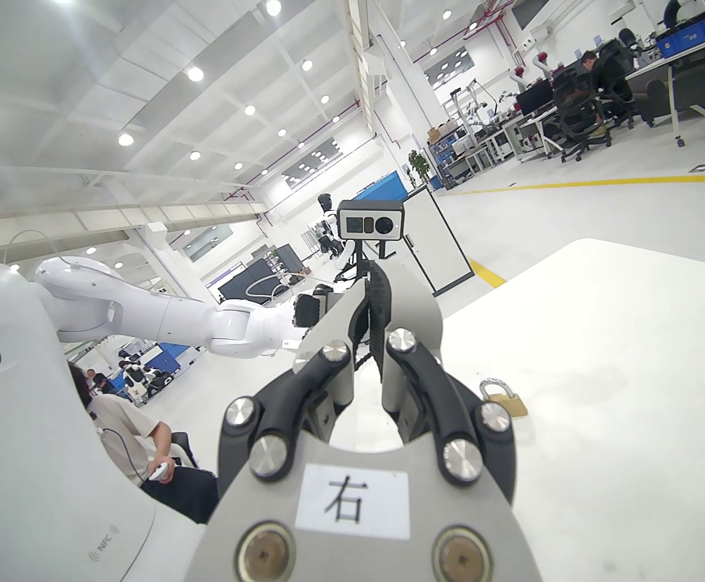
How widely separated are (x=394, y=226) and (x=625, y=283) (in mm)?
378

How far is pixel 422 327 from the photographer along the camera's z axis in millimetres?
99

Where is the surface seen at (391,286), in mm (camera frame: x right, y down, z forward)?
(12, 3, 109)

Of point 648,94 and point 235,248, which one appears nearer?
point 648,94

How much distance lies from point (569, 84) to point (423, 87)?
313.0 cm

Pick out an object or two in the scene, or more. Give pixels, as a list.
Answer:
- lock (502, 398)

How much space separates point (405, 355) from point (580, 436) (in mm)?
306

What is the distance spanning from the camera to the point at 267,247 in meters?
6.970

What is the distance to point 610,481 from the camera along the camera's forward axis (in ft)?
0.707

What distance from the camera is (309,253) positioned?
23.444 feet

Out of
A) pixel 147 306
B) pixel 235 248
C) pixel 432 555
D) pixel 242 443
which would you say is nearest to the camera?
pixel 432 555

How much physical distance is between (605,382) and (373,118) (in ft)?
24.727

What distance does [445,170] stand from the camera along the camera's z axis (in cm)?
640.0

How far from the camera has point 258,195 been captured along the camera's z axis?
714.8cm

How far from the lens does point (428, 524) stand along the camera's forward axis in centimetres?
5.2

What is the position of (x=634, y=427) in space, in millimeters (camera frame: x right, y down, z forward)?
(262, 144, 238)

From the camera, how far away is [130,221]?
4802 mm

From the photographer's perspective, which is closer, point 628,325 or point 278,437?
point 278,437
